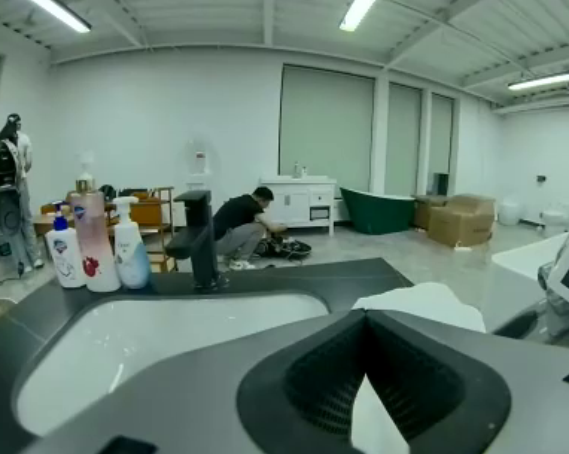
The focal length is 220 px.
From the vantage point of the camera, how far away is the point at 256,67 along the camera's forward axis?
3.02 meters

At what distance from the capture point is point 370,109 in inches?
130.83

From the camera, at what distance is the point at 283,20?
7.717 ft

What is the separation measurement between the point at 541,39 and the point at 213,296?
407.0 cm

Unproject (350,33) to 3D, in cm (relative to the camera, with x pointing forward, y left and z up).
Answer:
(242.1, -73.2, 272.0)

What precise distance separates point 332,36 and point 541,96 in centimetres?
429.9

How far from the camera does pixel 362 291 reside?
423mm

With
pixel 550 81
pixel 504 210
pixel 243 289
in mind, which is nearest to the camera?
pixel 243 289

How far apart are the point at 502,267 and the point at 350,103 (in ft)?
11.19

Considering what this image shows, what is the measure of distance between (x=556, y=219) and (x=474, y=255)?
2257 mm

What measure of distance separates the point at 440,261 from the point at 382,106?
2.73 metres

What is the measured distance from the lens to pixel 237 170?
11.147 ft

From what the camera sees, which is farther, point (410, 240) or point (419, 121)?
point (419, 121)

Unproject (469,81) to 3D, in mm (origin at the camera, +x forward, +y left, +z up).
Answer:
(2670, -3229, 2736)

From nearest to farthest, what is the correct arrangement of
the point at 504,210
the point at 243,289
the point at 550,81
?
the point at 243,289 → the point at 550,81 → the point at 504,210

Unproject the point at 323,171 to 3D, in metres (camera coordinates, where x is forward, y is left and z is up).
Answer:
(3.567, -0.611, 0.894)

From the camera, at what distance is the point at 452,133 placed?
11.268 feet

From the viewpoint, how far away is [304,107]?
3.28 metres

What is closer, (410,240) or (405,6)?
(405,6)

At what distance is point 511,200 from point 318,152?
437.0cm

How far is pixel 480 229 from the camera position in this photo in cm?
228.1

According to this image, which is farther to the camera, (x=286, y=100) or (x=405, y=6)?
(x=286, y=100)

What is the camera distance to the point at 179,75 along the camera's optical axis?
2978 millimetres
